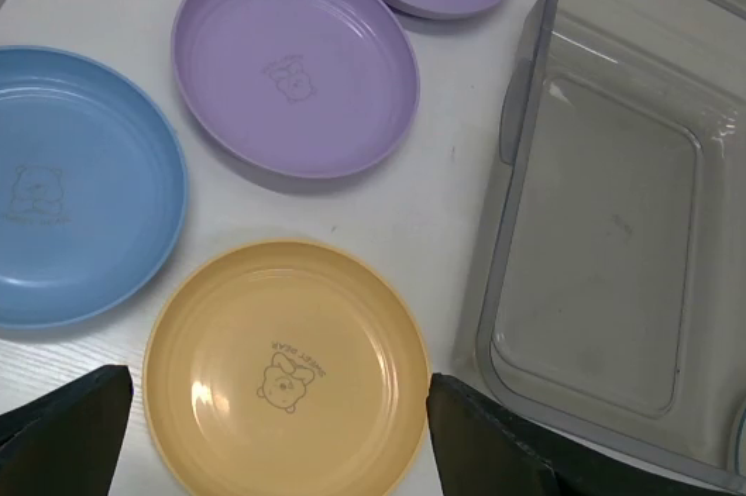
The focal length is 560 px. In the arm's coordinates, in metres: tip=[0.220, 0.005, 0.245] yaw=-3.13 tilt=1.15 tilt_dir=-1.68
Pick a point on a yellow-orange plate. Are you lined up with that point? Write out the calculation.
Yellow-orange plate: at (286, 368)
Where the gripper would land if it went straight down: (201, 429)
Gap right in the picture ≈ 0.058 m
Gap up in the picture ≈ 0.044 m
Picture right, in the arm's axes = (cos(yaw), sin(yaw)) = (cos(-3.13), sin(-3.13)) = (-1.000, -0.012)
Picture up, in the arm's axes = (-sin(yaw), cos(yaw)) = (0.012, -1.000)
Move = gap right · picture right + gap up · picture up = 0.058 · (-1.000, -0.012) + 0.044 · (0.012, -1.000) = (-0.057, -0.045) m
Goal = tip + move = (0.220, 0.005) + (-0.057, -0.045) = (0.163, -0.040) m
Length of the move = √((-0.057)² + (-0.045)²) = 0.073 m
Lined up (within 0.02 m)? 0.073 ≥ 0.02, so no
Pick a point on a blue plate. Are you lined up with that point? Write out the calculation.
Blue plate: at (23, 182)
Where the gripper would land if it went straight down: (201, 429)
Gap right in the picture ≈ -0.129 m
Gap up in the picture ≈ 0.163 m
Picture right, in the arm's axes = (cos(yaw), sin(yaw)) = (cos(-3.13), sin(-3.13)) = (-1.000, -0.012)
Picture up, in the arm's axes = (-sin(yaw), cos(yaw)) = (0.012, -1.000)
Move = gap right · picture right + gap up · picture up = -0.129 · (-1.000, -0.012) + 0.163 · (0.012, -1.000) = (0.131, -0.161) m
Goal = tip + move = (0.220, 0.005) + (0.131, -0.161) = (0.351, -0.156) m
Length of the move = √(0.131² + (-0.161)²) = 0.208 m
Lined up (within 0.02 m)? 0.208 ≥ 0.02, so no
